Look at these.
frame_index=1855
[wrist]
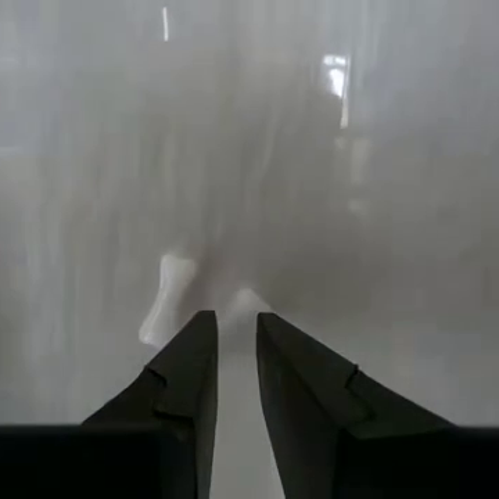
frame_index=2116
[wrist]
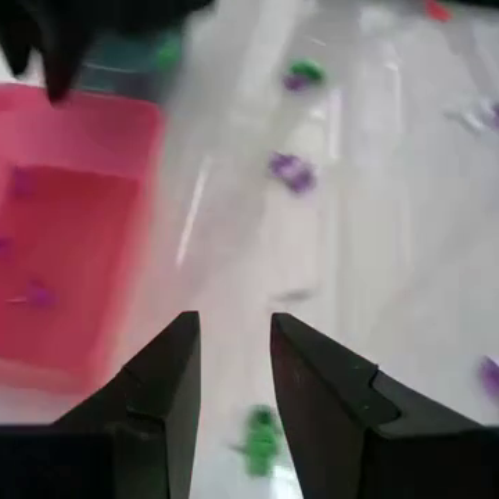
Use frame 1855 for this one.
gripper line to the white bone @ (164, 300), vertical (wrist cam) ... 4 millimetres up
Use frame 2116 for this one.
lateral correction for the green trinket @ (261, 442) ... 24 millimetres to the right
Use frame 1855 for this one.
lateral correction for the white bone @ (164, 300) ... left
